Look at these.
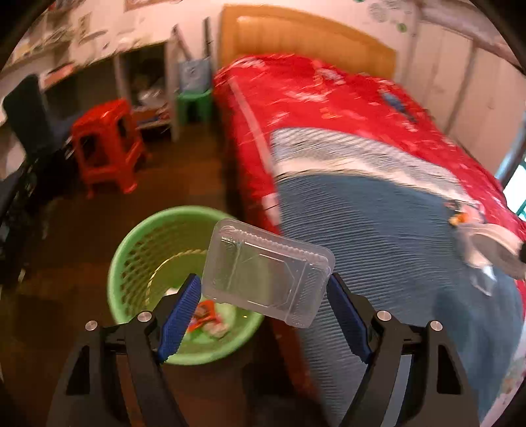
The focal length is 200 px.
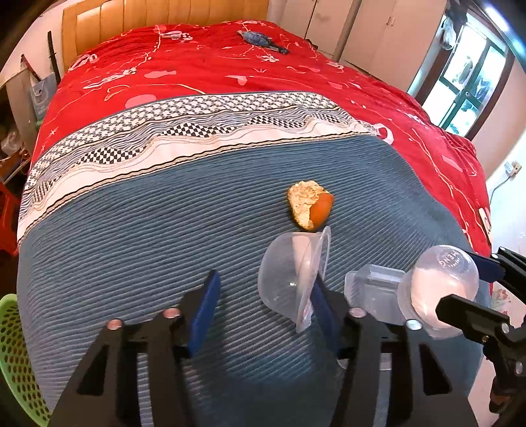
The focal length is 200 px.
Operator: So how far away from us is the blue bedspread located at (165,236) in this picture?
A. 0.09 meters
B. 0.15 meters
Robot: B
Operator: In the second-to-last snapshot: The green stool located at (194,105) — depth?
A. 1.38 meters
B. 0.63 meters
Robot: A
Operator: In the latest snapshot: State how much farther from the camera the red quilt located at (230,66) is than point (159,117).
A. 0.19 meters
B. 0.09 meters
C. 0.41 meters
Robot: A
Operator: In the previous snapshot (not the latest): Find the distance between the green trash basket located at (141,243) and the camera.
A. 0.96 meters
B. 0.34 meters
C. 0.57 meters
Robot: B
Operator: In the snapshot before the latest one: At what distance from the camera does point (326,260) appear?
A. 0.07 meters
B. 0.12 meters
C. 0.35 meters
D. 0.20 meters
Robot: B
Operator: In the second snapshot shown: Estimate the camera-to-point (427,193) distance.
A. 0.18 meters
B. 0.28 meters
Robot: B
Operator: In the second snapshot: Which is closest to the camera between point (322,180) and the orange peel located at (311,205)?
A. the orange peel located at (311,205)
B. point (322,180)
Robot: A
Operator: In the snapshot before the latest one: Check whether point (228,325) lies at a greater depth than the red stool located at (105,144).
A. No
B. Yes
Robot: A
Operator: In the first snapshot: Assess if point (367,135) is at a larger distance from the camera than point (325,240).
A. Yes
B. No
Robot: A
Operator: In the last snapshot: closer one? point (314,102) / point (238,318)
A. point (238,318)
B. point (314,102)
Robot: A
